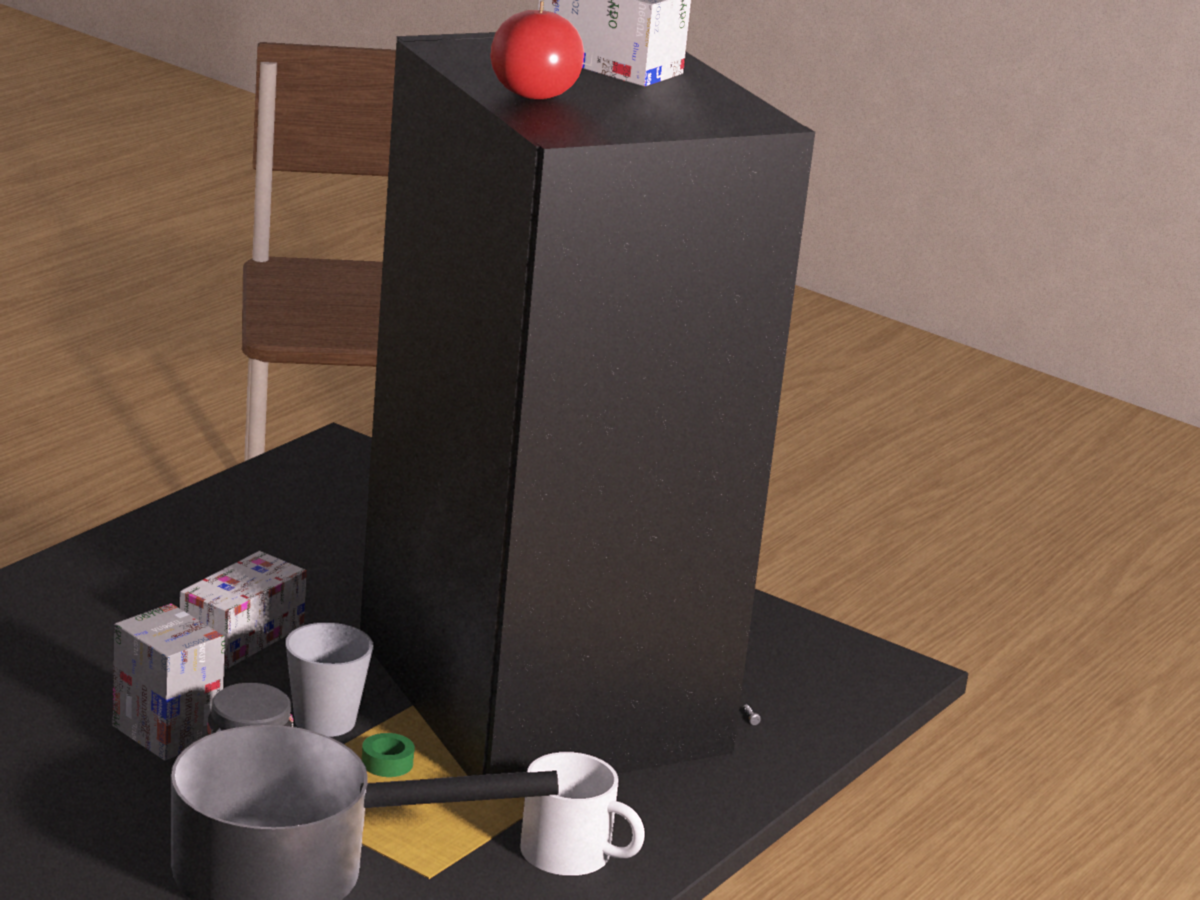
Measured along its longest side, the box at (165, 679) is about 0.15 m.
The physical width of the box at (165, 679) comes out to 0.10 m.
